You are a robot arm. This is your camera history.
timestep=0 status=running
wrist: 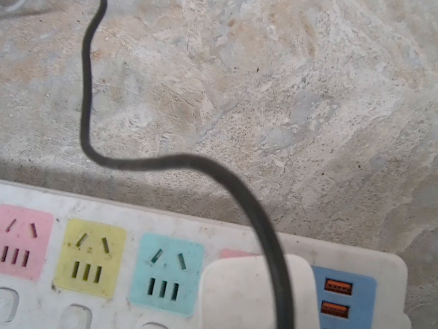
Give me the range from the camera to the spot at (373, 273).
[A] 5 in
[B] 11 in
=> A
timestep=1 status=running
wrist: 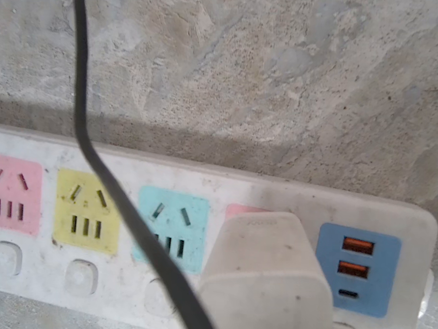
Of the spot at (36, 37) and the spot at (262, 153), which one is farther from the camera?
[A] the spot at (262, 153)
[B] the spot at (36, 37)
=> B
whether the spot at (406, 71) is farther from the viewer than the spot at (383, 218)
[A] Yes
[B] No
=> A
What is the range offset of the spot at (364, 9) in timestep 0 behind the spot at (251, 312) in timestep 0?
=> 5 in
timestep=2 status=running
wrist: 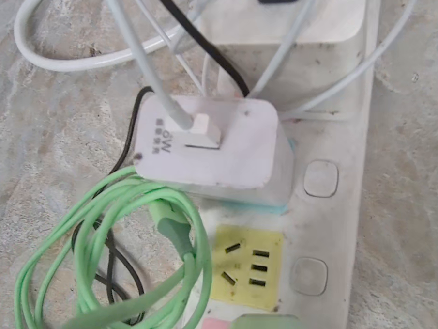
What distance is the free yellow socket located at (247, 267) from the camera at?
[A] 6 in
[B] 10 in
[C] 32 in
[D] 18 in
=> A
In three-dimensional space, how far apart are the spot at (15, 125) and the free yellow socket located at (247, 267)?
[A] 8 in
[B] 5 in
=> A
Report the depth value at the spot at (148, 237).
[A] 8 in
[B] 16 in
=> A
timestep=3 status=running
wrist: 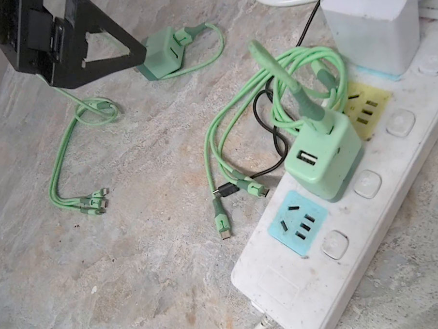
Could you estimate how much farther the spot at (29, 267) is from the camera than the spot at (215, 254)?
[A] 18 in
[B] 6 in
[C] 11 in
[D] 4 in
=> B
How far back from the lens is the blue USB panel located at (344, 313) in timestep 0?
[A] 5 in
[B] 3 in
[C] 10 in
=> A
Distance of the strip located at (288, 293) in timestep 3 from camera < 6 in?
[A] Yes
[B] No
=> B
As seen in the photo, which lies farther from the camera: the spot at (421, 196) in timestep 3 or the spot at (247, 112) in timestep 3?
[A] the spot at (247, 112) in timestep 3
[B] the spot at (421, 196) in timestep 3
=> A
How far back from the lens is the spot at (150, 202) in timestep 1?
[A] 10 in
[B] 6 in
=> B
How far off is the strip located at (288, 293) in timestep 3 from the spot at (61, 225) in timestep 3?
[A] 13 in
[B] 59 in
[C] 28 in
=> A
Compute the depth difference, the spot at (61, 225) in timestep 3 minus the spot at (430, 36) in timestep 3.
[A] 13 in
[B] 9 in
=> B
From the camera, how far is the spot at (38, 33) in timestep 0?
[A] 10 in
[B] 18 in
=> A
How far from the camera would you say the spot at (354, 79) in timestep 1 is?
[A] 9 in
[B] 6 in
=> B
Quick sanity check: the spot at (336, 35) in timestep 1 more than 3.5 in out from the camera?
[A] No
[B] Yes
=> B
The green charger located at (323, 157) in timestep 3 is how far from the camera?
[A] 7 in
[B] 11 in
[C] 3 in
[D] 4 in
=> A
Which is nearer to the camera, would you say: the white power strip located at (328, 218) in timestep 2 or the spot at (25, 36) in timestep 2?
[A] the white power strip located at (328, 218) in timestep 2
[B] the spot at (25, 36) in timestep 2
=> A
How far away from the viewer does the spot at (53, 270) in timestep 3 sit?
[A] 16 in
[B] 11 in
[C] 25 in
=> A
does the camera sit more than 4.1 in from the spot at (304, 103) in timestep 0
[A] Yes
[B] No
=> A
